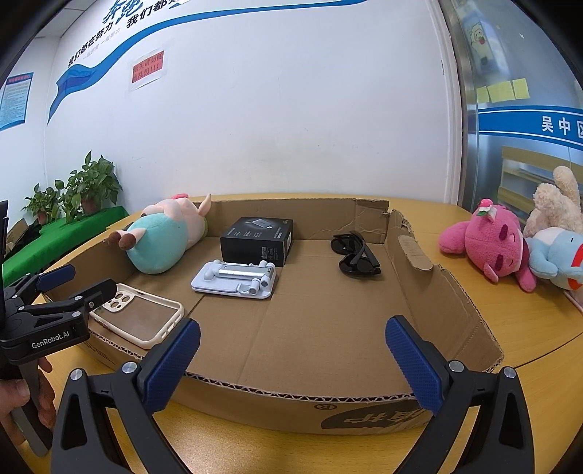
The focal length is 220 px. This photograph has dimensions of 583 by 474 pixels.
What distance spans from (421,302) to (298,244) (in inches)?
9.54

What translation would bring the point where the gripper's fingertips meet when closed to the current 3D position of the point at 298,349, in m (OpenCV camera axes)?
(0.005, 0.052, 0.065)

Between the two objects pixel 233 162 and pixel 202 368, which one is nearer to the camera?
pixel 202 368

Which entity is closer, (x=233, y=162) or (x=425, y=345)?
(x=425, y=345)

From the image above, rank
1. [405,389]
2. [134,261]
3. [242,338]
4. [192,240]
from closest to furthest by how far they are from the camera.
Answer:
[405,389] → [242,338] → [134,261] → [192,240]

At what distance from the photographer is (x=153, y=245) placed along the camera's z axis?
27.2cm

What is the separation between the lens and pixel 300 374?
169 millimetres

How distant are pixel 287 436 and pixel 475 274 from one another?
379 mm

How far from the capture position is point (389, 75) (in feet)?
1.95

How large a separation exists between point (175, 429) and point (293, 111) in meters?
0.92

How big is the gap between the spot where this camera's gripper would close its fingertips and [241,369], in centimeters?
9.0

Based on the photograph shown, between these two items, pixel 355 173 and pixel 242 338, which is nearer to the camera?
pixel 242 338

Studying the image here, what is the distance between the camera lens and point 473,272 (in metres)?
0.30

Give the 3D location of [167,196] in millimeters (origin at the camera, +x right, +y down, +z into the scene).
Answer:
(-621, -279, 961)

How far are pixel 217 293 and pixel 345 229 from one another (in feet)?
0.83

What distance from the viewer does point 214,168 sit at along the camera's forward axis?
0.87 metres

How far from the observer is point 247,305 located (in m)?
0.25

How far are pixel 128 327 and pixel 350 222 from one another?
15.19 inches

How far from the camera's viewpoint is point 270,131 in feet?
2.55

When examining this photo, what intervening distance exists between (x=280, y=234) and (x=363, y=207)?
0.539ft

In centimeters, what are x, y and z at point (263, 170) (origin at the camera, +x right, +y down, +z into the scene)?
(-11.4, -33.2, 85.1)

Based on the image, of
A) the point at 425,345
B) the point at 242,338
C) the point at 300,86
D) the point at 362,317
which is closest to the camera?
the point at 425,345

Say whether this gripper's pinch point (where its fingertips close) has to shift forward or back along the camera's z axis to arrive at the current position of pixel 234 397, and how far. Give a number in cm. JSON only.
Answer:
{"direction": "back", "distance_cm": 3.0}

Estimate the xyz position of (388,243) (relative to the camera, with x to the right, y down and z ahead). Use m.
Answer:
(0.166, -0.016, 0.360)

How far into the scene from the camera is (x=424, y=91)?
591 millimetres

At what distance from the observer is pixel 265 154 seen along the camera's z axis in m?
0.82

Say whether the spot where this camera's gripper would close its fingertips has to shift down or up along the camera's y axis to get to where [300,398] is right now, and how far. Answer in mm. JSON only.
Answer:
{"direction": "down", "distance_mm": 32}
